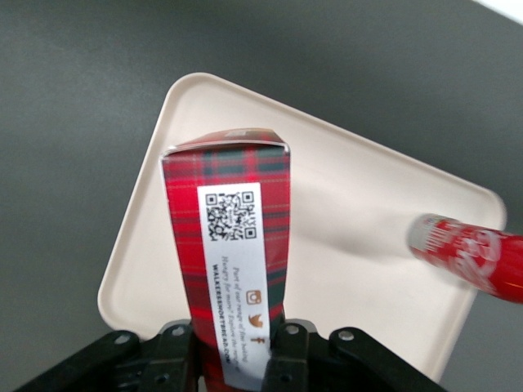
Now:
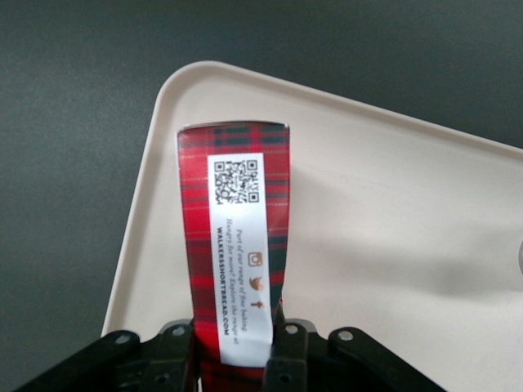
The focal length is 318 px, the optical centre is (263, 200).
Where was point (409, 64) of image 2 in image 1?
[344, 88]
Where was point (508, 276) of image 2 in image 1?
[392, 244]
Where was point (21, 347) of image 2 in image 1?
[60, 243]
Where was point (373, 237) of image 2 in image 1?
[301, 204]
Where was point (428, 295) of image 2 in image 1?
[335, 249]
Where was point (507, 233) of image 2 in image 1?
[396, 214]
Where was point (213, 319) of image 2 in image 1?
moved
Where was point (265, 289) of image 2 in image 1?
moved
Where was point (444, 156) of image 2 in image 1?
[359, 155]
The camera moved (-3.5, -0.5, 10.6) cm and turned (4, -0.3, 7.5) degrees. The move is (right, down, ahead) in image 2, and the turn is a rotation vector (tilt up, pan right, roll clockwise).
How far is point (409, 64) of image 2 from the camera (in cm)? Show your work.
In image 1: (344, 88)
Lens distortion: small
With the camera's turn undone = (344, 88) rotated by (-4, 0.3, -7.5) degrees = (330, 103)
Parallax in x = 330 - 409 = -79 px
Pixels from centre = 330 - 263 = 67 px
Depth = (focal length × move right - pixels from centre × move ahead) / parallax = (318 × (-3.5) - 67 × 10.6) / (-79) = (-1113 - 710.2) / (-79) = -1823.2 / (-79) = 23.1 cm
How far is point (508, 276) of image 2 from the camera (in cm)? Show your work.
In image 1: (392, 244)
Lens distortion: small
With the camera's turn undone = (392, 244) rotated by (-4, 0.3, -7.5) degrees = (401, 249)
Parallax in x = 401 - 508 = -107 px
Pixels from centre = 401 - 263 = 138 px
Depth = (focal length × move right - pixels from centre × move ahead) / parallax = (318 × (-3.5) - 138 × 10.6) / (-107) = (-1113 - 1462.8) / (-107) = -2575.8 / (-107) = 24.1 cm
